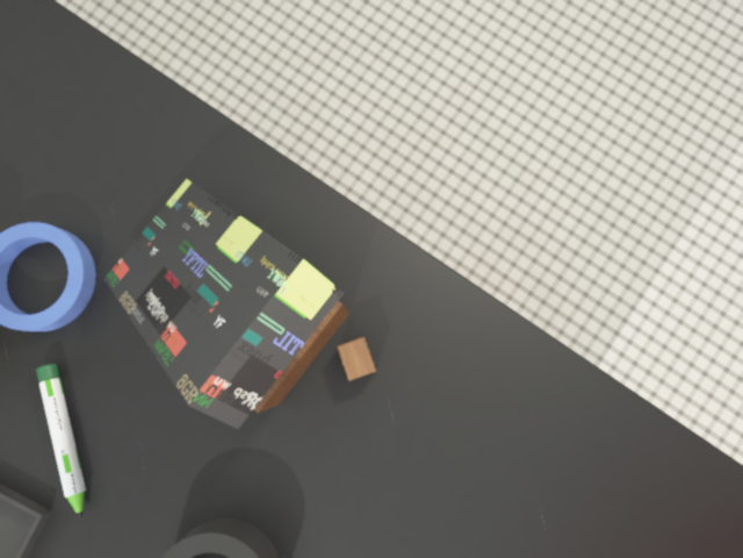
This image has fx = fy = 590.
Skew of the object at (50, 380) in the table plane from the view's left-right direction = 73 deg
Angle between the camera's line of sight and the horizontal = 82 deg
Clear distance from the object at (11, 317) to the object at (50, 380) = 34 mm
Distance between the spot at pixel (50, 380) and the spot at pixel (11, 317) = 71 mm
